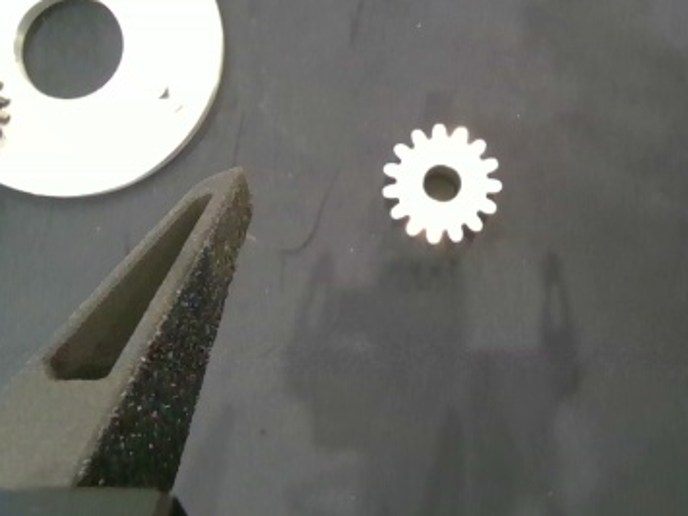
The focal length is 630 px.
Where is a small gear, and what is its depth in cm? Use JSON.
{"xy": [446, 160], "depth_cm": 26.3}
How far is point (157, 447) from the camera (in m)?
0.084
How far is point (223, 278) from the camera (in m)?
0.115
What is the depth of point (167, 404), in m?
0.087
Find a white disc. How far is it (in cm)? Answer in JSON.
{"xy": [80, 146], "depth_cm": 28.2}
